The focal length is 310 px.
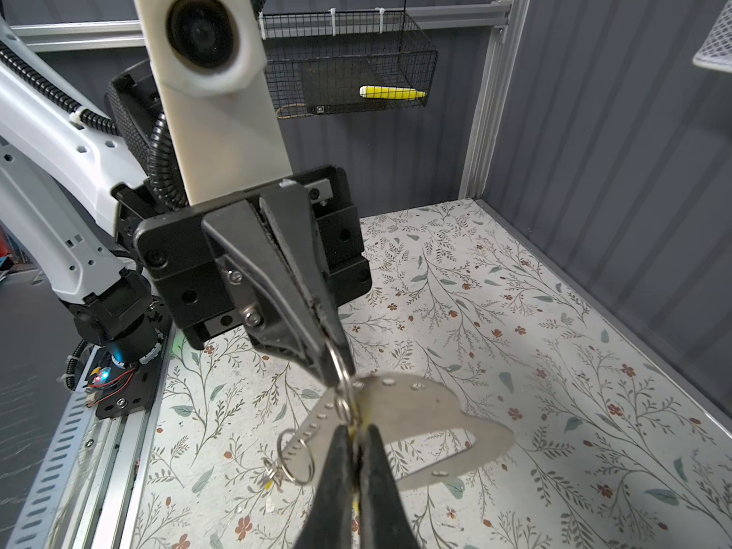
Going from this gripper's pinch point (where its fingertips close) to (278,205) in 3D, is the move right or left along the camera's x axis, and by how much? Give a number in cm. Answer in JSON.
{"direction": "left", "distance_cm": 3.3}

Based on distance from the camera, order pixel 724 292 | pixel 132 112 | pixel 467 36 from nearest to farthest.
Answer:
1. pixel 132 112
2. pixel 724 292
3. pixel 467 36

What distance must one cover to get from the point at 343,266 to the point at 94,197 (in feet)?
0.706

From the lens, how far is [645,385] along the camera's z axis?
1.471ft

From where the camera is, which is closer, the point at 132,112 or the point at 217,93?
the point at 217,93

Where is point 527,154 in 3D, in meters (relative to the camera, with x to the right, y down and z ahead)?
(0.355, -0.249, 0.683)

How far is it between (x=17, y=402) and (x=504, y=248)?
2.843 ft

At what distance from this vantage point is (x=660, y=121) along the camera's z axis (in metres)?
0.442

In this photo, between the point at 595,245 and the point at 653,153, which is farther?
the point at 595,245

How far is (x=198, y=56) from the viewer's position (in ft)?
0.335

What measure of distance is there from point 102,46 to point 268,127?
580mm

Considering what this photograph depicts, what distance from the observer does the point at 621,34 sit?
0.466 meters

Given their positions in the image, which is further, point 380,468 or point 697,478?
point 697,478

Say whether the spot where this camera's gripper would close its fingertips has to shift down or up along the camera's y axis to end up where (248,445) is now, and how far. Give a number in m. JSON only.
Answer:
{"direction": "down", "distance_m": 0.156}

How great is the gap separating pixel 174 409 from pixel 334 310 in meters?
0.452

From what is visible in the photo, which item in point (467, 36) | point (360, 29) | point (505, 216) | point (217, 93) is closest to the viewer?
point (217, 93)

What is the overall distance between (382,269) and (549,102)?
0.449 m

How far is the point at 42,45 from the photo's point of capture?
45.4 cm

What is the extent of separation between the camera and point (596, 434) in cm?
40.2

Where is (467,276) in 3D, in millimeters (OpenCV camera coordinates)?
(199, 2, 614)

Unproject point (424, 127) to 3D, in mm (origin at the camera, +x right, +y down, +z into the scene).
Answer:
(140, -330, 736)

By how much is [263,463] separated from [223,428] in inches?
2.90

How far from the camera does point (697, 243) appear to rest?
431mm

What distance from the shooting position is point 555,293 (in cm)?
57.8

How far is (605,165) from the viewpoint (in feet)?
1.726

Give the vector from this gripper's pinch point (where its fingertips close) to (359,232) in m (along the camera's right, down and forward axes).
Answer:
(0.000, -0.071, 0.077)

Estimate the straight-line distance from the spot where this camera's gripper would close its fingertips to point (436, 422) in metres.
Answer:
0.037
